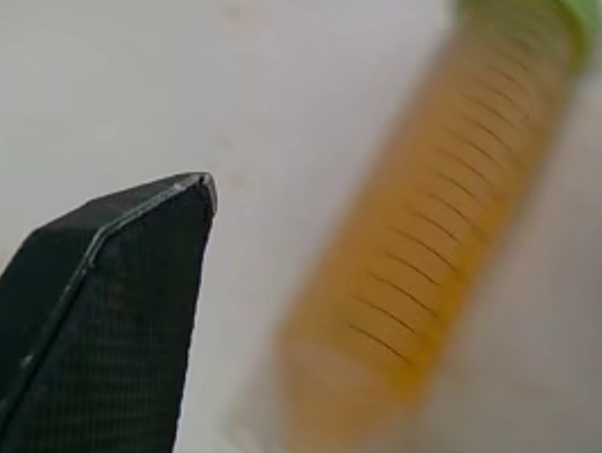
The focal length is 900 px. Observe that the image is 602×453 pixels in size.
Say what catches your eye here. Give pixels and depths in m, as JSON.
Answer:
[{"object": "yellow tube", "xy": [433, 204], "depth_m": 0.164}]

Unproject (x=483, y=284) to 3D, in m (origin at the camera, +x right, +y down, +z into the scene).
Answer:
(0.036, 0.011, 0.175)

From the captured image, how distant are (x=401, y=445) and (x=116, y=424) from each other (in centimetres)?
9.1

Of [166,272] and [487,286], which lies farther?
[487,286]

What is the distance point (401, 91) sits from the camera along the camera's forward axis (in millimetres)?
204

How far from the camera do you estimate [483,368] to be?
0.166 meters

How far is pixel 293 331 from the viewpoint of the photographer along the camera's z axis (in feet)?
0.544

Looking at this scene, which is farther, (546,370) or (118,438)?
(546,370)

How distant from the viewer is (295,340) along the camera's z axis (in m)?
0.161

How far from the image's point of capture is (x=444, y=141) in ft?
0.566

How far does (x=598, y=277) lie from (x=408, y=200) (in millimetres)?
42

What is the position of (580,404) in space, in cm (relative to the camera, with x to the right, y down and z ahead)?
(5.0, 3.2, 15.9)

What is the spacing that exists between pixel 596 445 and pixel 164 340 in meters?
0.097

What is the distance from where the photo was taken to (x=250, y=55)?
214mm

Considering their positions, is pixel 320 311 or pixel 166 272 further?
pixel 320 311

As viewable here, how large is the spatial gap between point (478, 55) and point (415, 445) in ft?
0.259

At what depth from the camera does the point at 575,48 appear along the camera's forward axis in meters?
0.185

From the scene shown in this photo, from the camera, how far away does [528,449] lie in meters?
0.157
